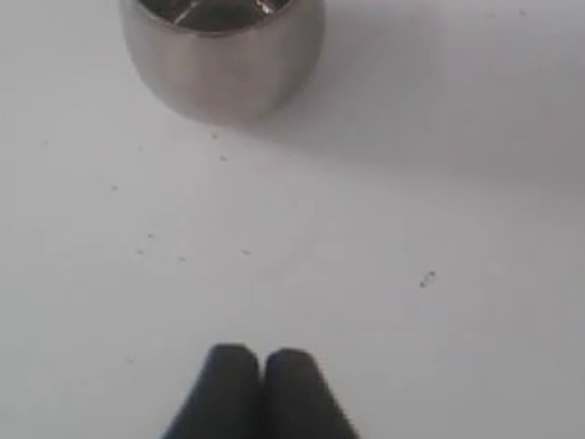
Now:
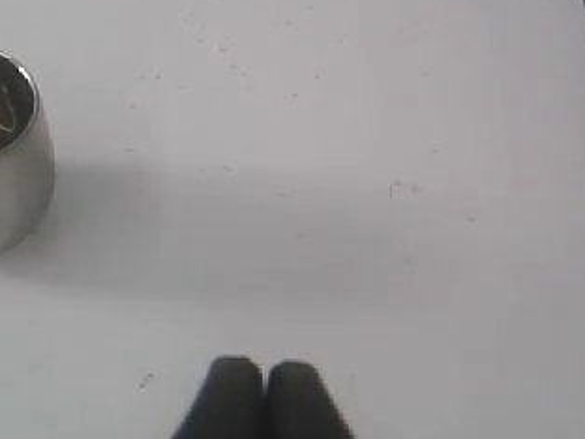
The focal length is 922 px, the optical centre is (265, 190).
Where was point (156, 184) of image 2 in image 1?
[437, 34]
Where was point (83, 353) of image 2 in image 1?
[353, 241]
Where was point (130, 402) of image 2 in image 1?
[407, 303]
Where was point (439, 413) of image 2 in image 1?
out of view
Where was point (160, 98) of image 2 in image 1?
out of view
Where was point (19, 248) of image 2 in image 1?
[279, 110]
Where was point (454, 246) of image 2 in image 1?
out of view
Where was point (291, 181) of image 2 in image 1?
out of view
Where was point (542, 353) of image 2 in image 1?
out of view
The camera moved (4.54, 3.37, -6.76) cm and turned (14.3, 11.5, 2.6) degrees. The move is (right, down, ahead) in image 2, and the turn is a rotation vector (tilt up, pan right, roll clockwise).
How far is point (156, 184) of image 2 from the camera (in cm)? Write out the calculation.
In image 1: (437, 34)
Lens distortion: small
Without the rotation = (437, 34) rotated by (-14.3, -11.5, -2.6) degrees = (246, 264)
Parallax in x = 246 - 156 = 90 px
Pixels from centre = 246 - 265 = -19 px
Depth = (focal length * move right - pixels from centre * move ahead) / parallax = (922 * 4.54 - (-19) * (-6.76)) / 90 = (4185.88 - 128.44) / 90 = 4057.44 / 90 = 45.1 cm
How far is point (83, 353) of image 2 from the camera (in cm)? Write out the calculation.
In image 1: (353, 241)
Lens distortion: small
Without the rotation = (353, 241) rotated by (-14.3, -11.5, -2.6) degrees = (174, 481)
Parallax in y = 481 - 353 = 128 px
Pixels from centre = 481 - 190 = 291 px
Depth = (focal length * move down - pixels from centre * move ahead) / parallax = (922 * 3.37 - 291 * (-6.76)) / 128 = (3107.14 - (-1967.16)) / 128 = 5074.3 / 128 = 39.6 cm
